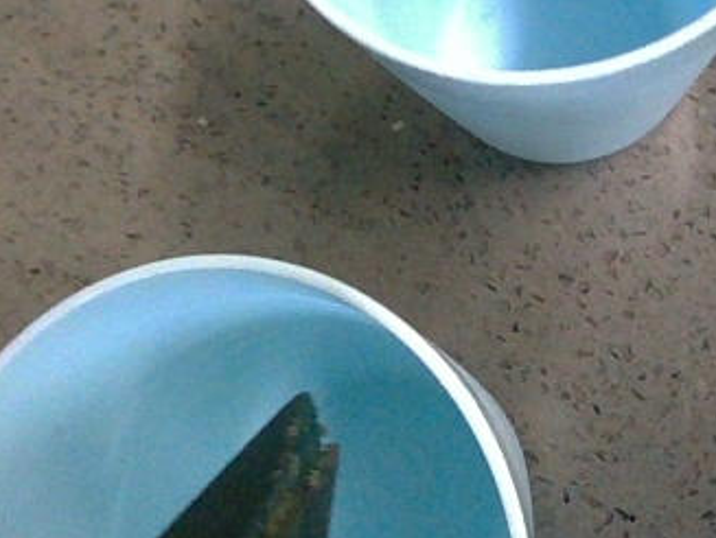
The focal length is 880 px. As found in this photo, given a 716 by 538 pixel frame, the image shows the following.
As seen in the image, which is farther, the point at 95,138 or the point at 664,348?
the point at 95,138

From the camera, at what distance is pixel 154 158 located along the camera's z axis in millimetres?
209

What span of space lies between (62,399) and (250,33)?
4.31 inches

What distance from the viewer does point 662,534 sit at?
17.0 centimetres

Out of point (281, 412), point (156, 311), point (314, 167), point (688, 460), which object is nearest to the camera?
point (281, 412)

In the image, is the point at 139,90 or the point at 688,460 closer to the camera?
the point at 688,460

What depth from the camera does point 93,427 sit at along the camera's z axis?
133 millimetres

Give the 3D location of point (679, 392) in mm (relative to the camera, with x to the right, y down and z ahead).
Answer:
(65, 25, 172)

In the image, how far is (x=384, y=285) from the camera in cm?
19.1

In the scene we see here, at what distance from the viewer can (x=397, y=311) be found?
0.190m

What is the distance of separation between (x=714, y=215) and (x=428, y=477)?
8.0cm

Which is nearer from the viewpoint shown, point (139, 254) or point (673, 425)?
point (673, 425)

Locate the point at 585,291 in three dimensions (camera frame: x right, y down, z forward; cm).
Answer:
(4.8, 0.5, 17.9)

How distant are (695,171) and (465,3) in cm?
6.2

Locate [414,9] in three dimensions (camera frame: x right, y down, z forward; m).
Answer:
(0.012, -0.053, 0.176)

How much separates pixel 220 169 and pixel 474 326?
0.069m

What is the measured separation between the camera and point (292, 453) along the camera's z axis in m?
0.088

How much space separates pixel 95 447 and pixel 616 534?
0.332 ft

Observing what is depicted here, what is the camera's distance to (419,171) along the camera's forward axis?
0.630 feet

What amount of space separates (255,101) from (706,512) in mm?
132

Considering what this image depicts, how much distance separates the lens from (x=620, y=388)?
175mm

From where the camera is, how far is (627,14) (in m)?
0.180

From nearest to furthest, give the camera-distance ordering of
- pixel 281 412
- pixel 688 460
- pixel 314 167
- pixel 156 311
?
pixel 281 412
pixel 156 311
pixel 688 460
pixel 314 167
